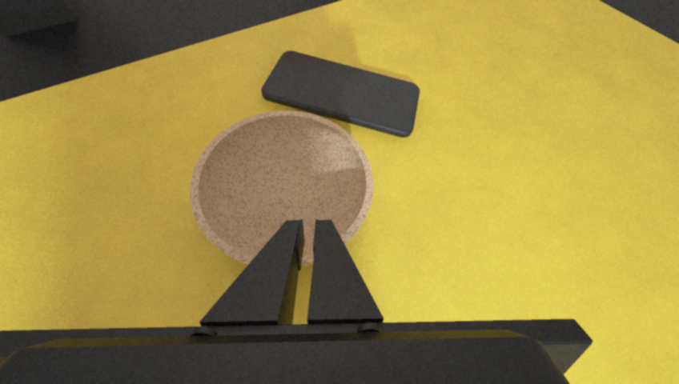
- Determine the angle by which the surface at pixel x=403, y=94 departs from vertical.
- Roughly 90°
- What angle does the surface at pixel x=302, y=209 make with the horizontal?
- Roughly 0°
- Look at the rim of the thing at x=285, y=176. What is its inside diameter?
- Roughly 103 mm
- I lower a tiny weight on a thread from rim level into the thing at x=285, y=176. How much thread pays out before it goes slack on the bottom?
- Roughly 29 mm
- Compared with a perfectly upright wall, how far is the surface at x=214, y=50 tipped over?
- Roughly 90°
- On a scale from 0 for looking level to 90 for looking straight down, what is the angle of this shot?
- Roughly 62°
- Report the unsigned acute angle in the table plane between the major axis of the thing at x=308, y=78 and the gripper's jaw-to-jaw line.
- Roughly 16°
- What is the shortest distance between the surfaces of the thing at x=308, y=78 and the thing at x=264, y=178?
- Roughly 35 mm
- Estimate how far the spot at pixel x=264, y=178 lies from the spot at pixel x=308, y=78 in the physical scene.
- Roughly 112 mm
